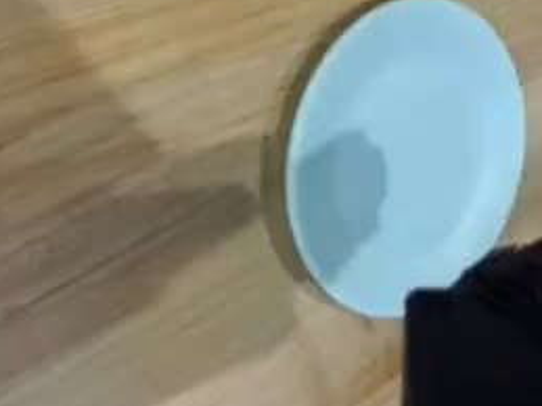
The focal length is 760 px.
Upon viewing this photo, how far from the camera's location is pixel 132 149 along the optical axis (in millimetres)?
215

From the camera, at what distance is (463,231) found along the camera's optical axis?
0.952 ft

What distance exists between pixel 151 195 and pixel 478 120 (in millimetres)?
130

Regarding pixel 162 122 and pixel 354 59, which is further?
pixel 354 59

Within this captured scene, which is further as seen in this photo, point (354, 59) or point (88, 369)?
point (354, 59)

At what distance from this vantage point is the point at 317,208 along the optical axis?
24.5 cm

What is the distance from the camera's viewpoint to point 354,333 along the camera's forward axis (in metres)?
0.28

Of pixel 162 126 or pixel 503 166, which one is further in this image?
pixel 503 166

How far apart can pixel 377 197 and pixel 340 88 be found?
1.69 inches

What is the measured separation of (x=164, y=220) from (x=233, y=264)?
0.093 ft

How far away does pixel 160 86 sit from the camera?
0.705 feet

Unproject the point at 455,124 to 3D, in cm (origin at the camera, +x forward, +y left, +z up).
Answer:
(27.6, -6.8, 2.9)

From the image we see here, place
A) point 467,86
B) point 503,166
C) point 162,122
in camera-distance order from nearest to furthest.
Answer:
point 162,122, point 467,86, point 503,166

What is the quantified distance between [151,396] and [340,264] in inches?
2.84

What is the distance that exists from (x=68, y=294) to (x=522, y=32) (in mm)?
197

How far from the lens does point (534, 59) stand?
0.30 m

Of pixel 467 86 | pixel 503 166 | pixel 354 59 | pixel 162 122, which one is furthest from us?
pixel 503 166

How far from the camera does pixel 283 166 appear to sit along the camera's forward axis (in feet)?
0.80

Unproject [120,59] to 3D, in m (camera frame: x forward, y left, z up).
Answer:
(0.208, 0.038, 0.037)

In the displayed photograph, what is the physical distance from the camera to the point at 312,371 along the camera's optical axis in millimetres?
269

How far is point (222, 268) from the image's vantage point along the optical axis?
23.9 centimetres

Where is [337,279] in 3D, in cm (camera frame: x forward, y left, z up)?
(25.6, -2.3, -2.6)
